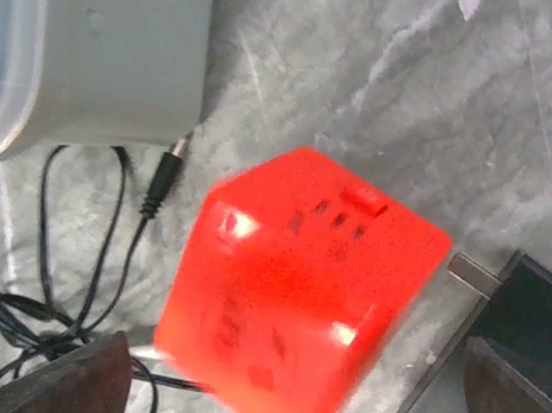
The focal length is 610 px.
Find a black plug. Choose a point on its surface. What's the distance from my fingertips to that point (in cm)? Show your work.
Where the fingertips would meet: at (297, 349), depth ≈ 14.9 cm
Black plug: at (168, 170), depth ≈ 23.1 cm
Ahead = object depth - fingertip depth = 23.1 - 14.9 = 8.2 cm
Right of the fingertips ≈ -5.3 cm
Down from the fingertips ≈ -5.8 cm
Total distance = √(ahead² + right² + down²) = √(8.2² + (-5.3)² + (-5.8)²) = 11.4 cm
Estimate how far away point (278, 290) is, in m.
0.154
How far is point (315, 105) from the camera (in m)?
0.220
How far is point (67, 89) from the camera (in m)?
0.138
